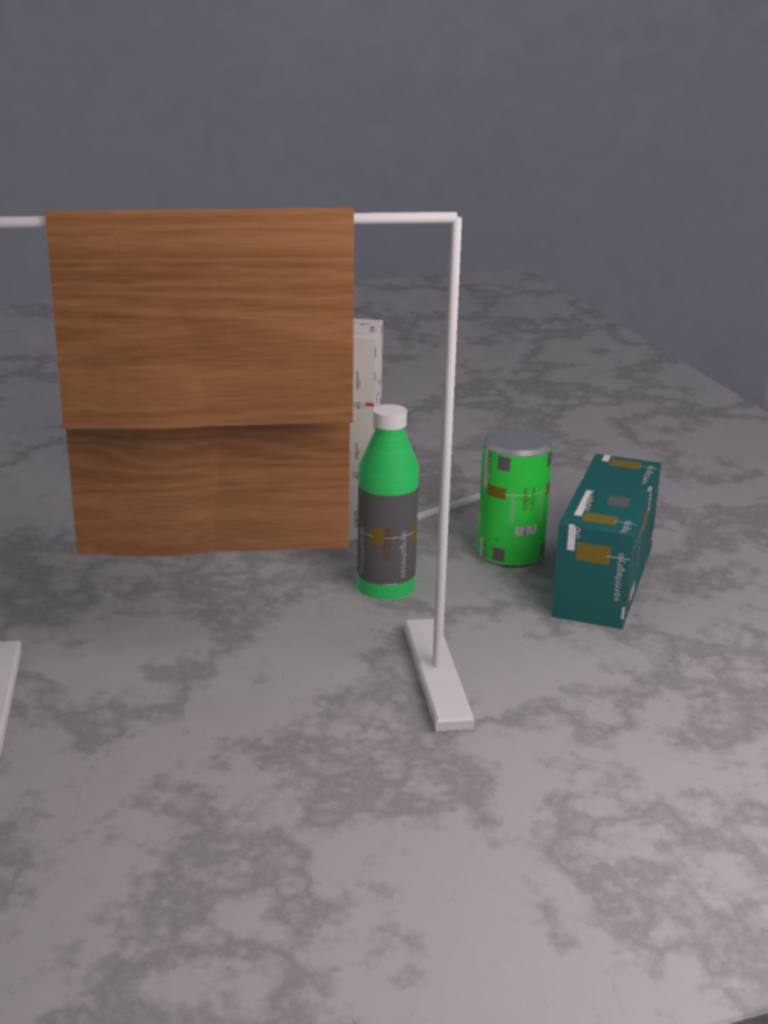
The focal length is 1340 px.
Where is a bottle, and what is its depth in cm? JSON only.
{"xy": [387, 508], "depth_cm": 119.2}
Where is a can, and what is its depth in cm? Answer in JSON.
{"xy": [514, 497], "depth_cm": 125.8}
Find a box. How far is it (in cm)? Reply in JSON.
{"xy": [605, 541], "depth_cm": 115.9}
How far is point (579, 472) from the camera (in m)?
1.514
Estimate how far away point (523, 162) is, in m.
3.620
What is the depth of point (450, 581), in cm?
126.5
